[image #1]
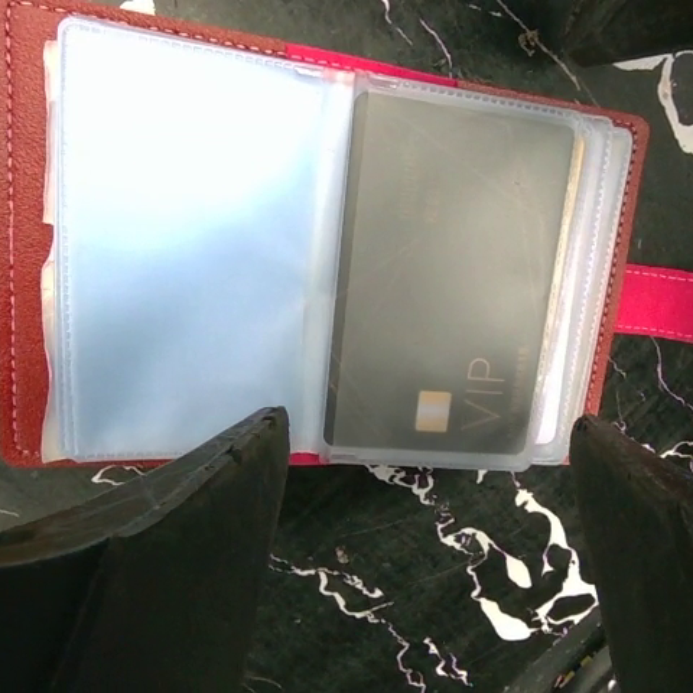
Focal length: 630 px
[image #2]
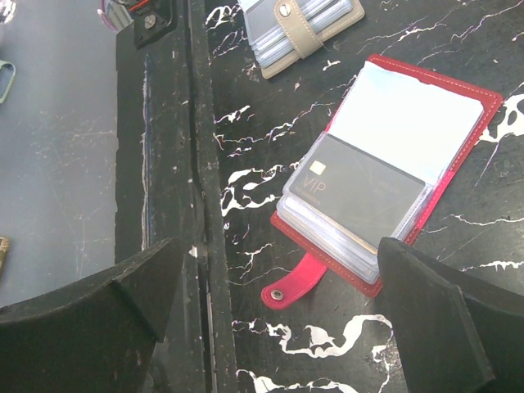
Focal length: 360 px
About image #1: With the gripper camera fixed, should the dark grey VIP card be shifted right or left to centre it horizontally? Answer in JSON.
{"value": "left"}

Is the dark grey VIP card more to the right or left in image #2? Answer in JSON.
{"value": "right"}

